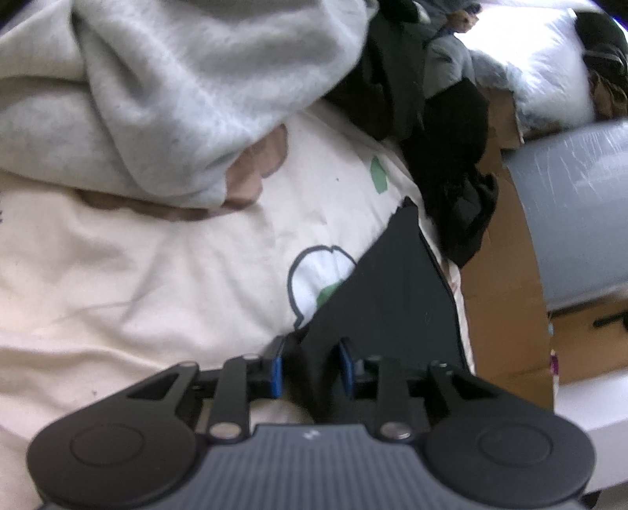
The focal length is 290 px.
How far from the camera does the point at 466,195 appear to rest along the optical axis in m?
0.398

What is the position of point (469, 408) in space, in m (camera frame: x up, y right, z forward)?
(-0.035, 0.042, 0.061)

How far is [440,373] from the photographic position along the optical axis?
8.4 centimetres

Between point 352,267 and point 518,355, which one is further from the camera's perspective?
point 518,355

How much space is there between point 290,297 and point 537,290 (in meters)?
0.647

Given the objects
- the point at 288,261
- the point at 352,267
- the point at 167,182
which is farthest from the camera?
the point at 352,267

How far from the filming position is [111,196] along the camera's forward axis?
0.091 meters

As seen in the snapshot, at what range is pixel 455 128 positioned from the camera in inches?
13.53

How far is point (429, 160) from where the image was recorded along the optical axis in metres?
0.387

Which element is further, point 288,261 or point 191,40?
point 288,261

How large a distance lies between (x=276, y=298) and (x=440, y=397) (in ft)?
0.325

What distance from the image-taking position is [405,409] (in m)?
0.065

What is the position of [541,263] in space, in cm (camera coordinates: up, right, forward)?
(2.8, 57.3, 54.5)

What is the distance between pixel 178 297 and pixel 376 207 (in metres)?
0.233

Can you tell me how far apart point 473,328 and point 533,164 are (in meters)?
0.448

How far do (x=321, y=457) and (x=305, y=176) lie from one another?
0.187 metres

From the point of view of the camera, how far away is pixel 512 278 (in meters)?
0.556

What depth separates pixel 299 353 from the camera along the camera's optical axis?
0.138 metres

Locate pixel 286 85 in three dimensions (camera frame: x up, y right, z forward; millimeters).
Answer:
(93, -11, 121)

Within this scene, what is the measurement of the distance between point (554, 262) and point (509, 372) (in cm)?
29.3

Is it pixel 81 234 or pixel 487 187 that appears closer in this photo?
pixel 81 234

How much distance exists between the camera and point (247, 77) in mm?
106

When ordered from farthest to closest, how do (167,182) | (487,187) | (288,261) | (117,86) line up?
(487,187) > (288,261) > (167,182) > (117,86)
